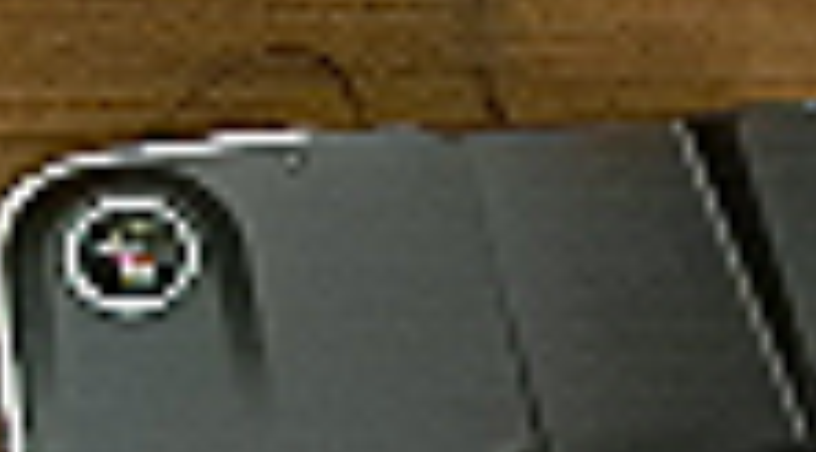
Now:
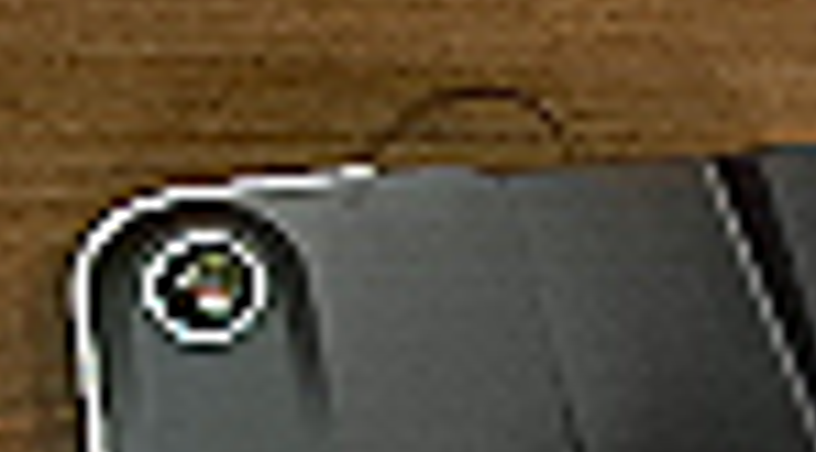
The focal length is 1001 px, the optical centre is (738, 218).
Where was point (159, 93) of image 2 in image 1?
[100, 51]
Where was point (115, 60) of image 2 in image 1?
[52, 15]
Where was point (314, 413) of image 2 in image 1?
[249, 388]
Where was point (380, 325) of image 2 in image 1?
[322, 294]
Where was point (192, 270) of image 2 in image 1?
[115, 236]
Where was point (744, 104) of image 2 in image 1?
[720, 63]
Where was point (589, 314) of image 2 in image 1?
[551, 282]
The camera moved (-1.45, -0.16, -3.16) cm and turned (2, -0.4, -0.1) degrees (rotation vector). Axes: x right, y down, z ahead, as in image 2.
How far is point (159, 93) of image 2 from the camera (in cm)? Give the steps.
In image 1: (100, 51)
Lens distortion: small
Without the rotation = (100, 51) rotated by (-2, 0.4, 0.1) degrees = (113, 86)
Disparity in x = 113 - 159 = -46 px
Pixels from centre = 113 - 738 = -625 px
Depth = (focal length * move right - pixels from centre * move ahead) / disparity = (1001 * (-1.45) - (-625) * (-3.16)) / (-46) = (-1451.45 - 1975) / (-46) = -3426.45 / (-46) = 74.5 cm
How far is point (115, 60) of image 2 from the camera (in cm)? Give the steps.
In image 1: (52, 15)
Lens distortion: small
Without the rotation = (52, 15) rotated by (-2, 0.4, 0.1) degrees = (67, 51)
Disparity in x = 67 - 115 = -48 px
Pixels from centre = 67 - 738 = -671 px
Depth = (focal length * move right - pixels from centre * move ahead) / disparity = (1001 * (-1.45) - (-671) * (-3.16)) / (-48) = (-1451.45 - 2120.36) / (-48) = -3571.81 / (-48) = 74.4 cm
